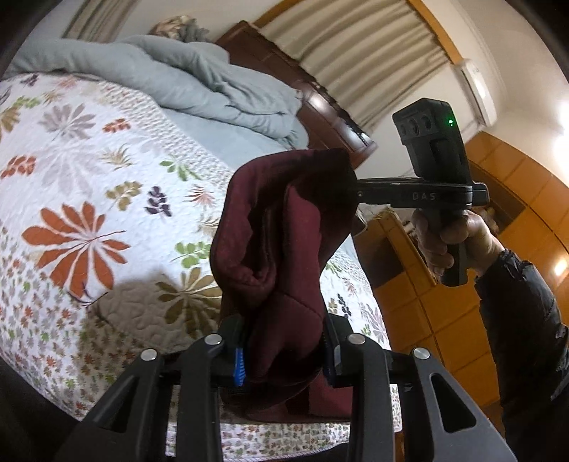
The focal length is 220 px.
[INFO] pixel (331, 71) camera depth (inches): 57.1
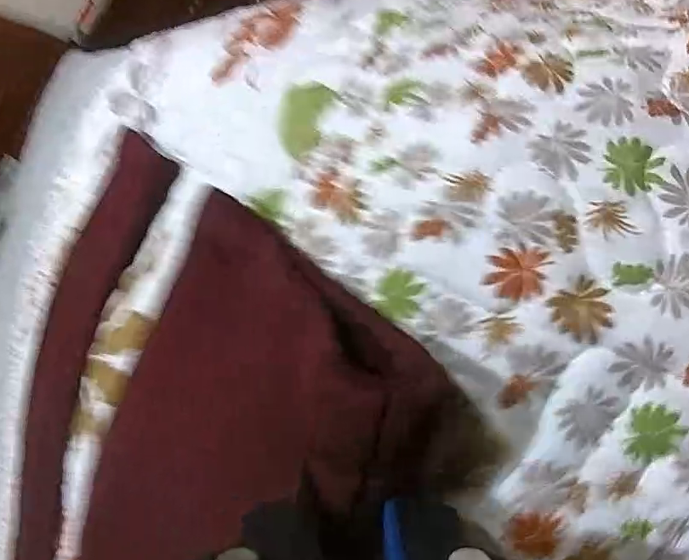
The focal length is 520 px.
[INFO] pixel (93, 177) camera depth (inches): 17.3
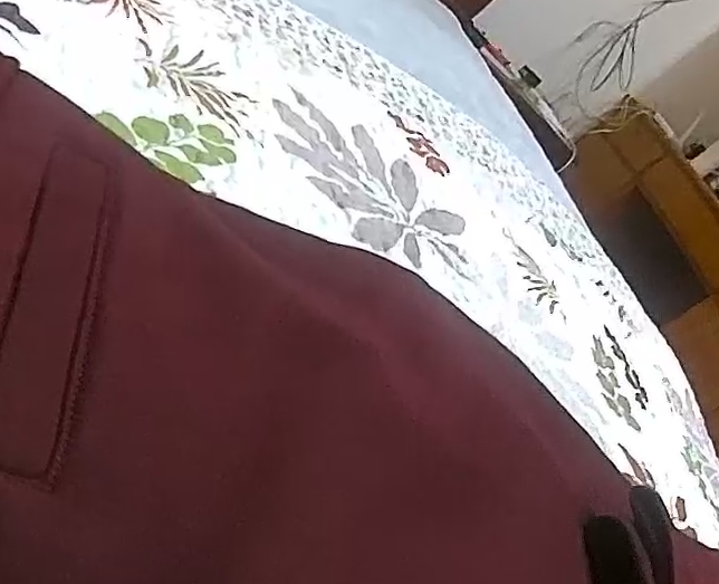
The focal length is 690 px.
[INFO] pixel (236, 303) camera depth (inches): 7.8
